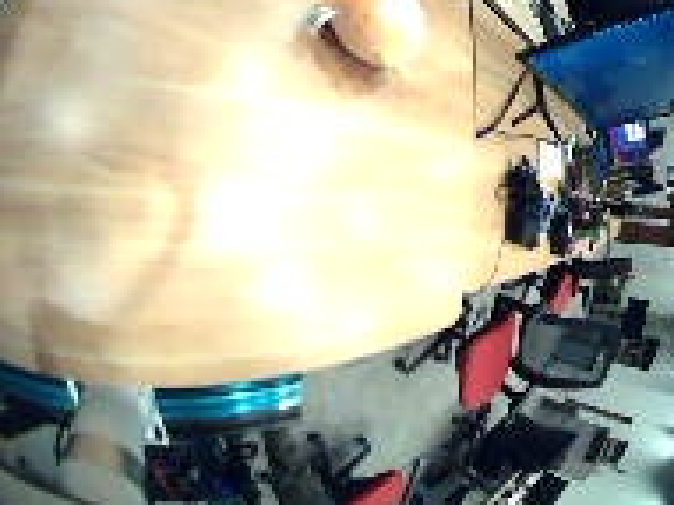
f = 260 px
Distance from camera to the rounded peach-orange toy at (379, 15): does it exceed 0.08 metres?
Yes
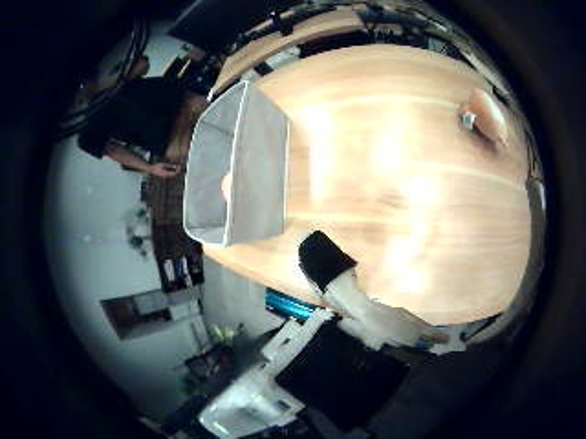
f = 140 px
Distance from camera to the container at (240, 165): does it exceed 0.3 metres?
No
